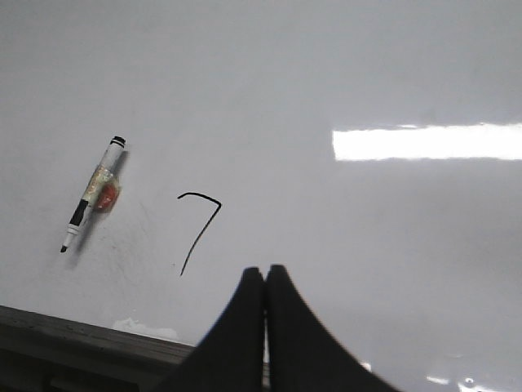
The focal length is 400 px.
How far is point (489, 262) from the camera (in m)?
0.308
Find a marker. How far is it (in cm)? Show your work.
Location: (102, 175)
Opposite edges: (62, 251), (123, 138)
Size in pixels = sqrt((123 - 62)**2 + (251 - 138)**2) = 128 px
True size ~ 13.8 cm
Depth = focal length * true size / size in pixels = 400 * 13.8 / 128 = 43.1 cm
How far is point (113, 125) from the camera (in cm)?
49.3
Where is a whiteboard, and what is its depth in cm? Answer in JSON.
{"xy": [227, 95], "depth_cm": 45.6}
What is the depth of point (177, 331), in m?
0.370
